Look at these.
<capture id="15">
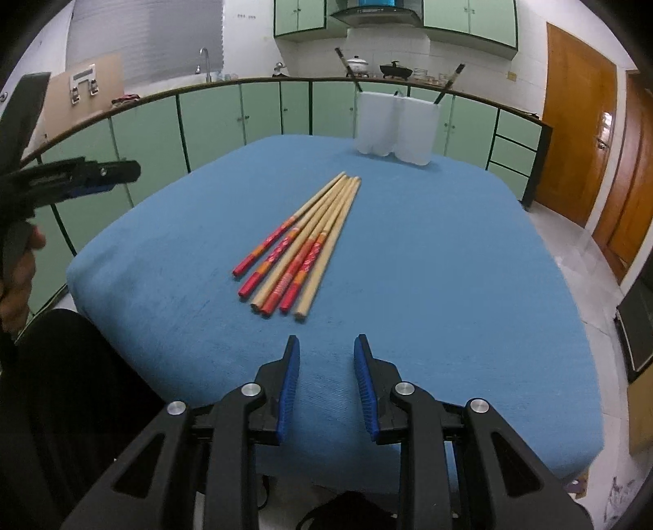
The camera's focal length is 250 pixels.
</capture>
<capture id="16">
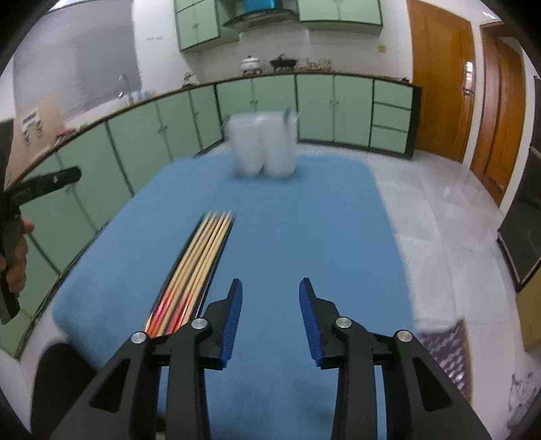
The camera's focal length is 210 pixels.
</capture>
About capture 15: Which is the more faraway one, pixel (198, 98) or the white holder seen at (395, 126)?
pixel (198, 98)
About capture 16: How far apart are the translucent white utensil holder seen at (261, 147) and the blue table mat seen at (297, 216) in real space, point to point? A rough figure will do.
about 7in
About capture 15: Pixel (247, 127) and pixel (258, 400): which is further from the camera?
pixel (247, 127)
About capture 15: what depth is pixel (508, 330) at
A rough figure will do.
about 6in
